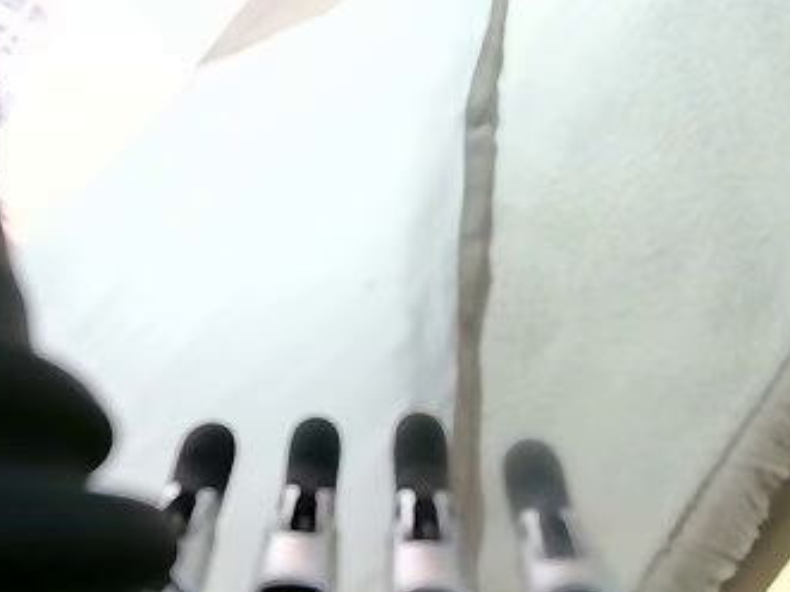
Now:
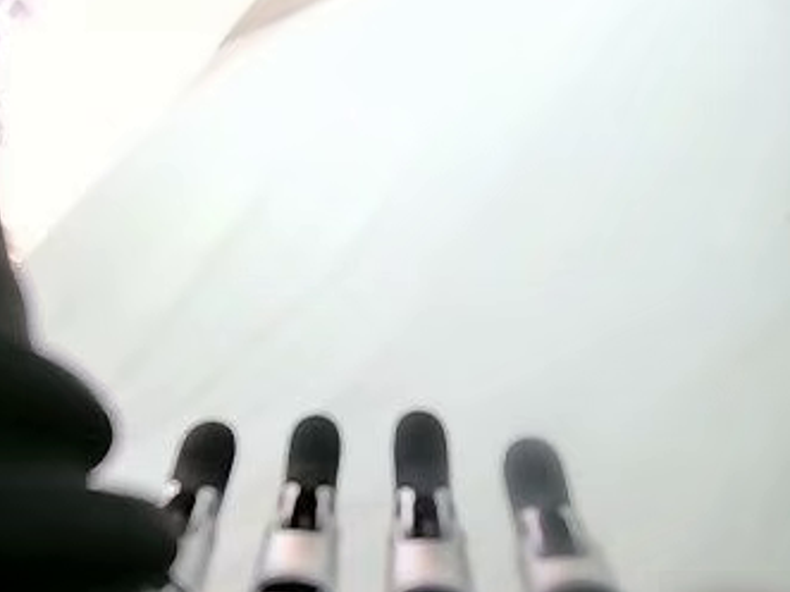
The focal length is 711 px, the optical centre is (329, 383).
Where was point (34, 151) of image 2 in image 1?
[50, 148]
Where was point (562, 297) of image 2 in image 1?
[291, 326]
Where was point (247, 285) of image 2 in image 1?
[144, 303]
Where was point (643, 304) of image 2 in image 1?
[324, 333]
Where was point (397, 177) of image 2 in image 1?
[237, 232]
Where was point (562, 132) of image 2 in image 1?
[319, 213]
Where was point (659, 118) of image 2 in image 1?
[361, 211]
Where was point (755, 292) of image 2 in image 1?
[372, 329]
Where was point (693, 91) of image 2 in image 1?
[379, 196]
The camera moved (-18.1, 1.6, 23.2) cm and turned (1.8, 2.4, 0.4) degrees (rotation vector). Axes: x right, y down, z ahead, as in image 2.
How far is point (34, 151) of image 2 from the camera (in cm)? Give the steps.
In image 1: (50, 148)
Lens distortion: small
Without the rotation = (50, 148) rotated by (-1.8, -2.4, -0.4) degrees = (16, 171)
Shift in y = 171 - 151 = 20 px
Pixels from centre = 171 - 383 = -212 px
Depth = (focal length * move down - pixels from centre * move ahead) / shift = (711 * 1.6 - (-212) * 23.2) / 20 = (1137.6 - (-4918.4)) / 20 = 6056 / 20 = 302.8 cm
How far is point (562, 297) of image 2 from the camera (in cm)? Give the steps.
In image 1: (291, 326)
Lens distortion: small
Without the rotation = (291, 326) rotated by (-1.8, -2.4, -0.4) degrees = (261, 349)
Shift in x = 261 - 562 = -301 px
Pixels from centre = 261 - 329 = -68 px
Depth = (focal length * move right - pixels from centre * move ahead) / shift = (711 * (-18.1) - (-68) * 23.2) / (-301) = (-12869.1 - (-1577.6)) / (-301) = -11291.5 / (-301) = 37.5 cm
